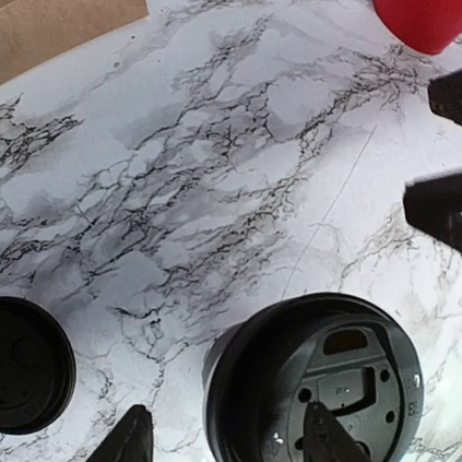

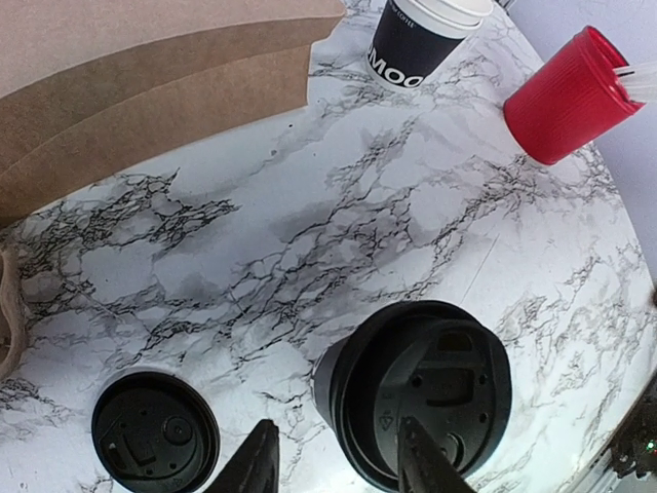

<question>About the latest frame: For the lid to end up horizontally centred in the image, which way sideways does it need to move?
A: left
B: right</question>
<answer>B: right</answer>
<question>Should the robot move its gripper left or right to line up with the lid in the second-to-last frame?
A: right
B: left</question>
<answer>B: left</answer>
